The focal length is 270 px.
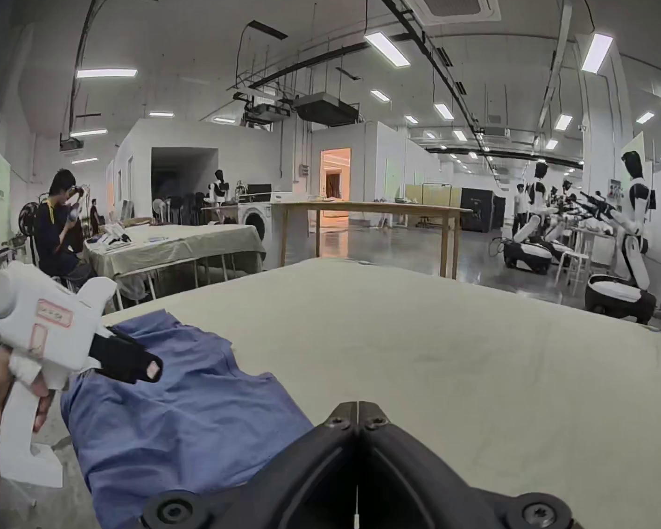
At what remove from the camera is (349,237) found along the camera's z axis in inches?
224.70

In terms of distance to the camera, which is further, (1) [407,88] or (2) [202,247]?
(1) [407,88]

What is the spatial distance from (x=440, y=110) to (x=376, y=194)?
293.0 cm

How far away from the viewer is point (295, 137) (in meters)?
7.26

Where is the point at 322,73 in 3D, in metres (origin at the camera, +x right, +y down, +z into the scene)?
(-0.371, -5.575, 6.498)

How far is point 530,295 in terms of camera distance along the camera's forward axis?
2.09m

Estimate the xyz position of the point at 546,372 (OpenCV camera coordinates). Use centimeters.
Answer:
(39.9, 19.4, 35.1)

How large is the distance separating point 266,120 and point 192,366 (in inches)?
313.04

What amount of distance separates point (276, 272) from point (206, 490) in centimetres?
91.6

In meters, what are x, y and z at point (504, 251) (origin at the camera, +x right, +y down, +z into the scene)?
(2.319, -0.228, 3.051)

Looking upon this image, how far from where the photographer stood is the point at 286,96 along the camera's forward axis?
21.452 feet

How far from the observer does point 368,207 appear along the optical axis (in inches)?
77.40

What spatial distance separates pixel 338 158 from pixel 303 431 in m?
7.85

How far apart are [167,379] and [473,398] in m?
0.49

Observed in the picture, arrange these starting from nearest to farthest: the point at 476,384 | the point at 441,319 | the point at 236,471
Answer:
the point at 236,471 → the point at 476,384 → the point at 441,319

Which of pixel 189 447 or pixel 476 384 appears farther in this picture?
pixel 476 384

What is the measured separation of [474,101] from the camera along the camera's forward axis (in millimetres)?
6318

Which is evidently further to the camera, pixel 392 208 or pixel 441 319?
pixel 392 208

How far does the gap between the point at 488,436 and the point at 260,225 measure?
268.9 cm

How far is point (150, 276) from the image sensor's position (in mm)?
1373

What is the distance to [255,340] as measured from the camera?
53.0 centimetres

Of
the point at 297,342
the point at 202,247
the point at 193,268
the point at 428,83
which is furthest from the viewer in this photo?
the point at 428,83

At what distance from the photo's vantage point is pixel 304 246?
301.3 cm
